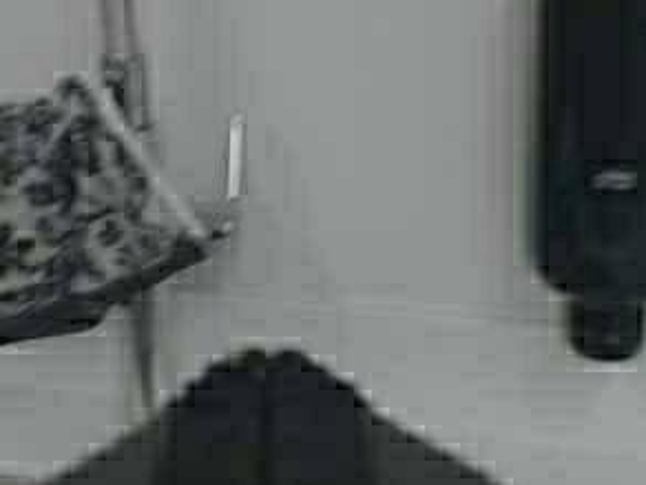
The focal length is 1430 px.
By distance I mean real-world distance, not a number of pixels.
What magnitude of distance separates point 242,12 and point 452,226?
0.194m

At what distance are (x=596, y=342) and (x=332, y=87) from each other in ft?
0.763

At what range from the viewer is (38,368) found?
1.065 meters

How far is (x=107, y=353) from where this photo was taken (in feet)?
3.429

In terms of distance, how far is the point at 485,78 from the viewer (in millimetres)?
899

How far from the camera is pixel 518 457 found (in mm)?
980

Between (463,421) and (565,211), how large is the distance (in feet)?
0.733

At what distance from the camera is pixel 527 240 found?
2.843ft

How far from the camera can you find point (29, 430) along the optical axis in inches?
40.39

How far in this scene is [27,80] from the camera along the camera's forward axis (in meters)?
0.982

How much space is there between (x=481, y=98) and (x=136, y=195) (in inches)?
8.81

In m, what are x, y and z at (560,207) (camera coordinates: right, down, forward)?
(0.137, -0.020, 0.826)

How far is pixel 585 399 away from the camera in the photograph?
96.7 centimetres

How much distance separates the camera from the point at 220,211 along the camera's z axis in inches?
35.92

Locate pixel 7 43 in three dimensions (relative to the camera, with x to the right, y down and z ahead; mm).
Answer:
(-214, -135, 976)

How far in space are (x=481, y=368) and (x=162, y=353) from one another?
8.52 inches

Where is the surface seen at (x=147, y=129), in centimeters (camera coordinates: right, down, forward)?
(-10.9, -7.0, 89.2)

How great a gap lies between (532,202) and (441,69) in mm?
112
